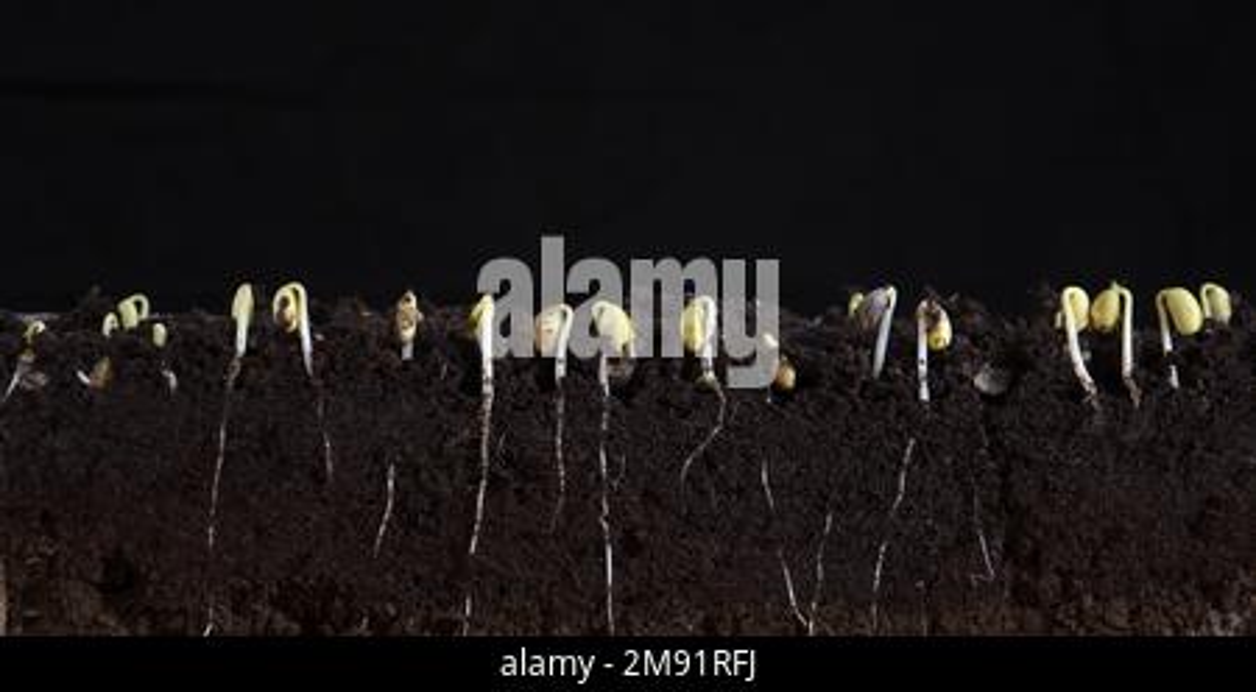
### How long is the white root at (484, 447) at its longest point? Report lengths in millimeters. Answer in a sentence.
Tip to tip, the white root at (484, 447) measures about 69 mm.

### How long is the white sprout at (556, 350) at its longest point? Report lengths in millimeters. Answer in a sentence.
Tip to tip, the white sprout at (556, 350) measures about 46 mm.

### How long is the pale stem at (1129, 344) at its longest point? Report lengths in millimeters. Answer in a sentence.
Tip to tip, the pale stem at (1129, 344) measures about 24 mm.

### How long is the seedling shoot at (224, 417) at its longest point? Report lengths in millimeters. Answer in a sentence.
Tip to tip, the seedling shoot at (224, 417) measures about 74 mm.

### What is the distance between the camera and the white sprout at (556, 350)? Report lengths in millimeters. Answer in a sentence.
The white sprout at (556, 350) is at a depth of 537 mm.

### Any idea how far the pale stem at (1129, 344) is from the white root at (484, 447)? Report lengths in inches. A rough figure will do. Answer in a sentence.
A straight line from the pale stem at (1129, 344) to the white root at (484, 447) would be 5 in long.

